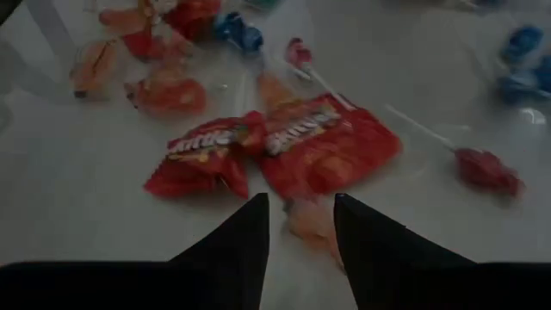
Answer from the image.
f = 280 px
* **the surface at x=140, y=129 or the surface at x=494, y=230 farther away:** surface at x=140, y=129
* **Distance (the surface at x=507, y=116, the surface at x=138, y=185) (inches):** 10.2
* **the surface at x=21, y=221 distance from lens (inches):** 6.6
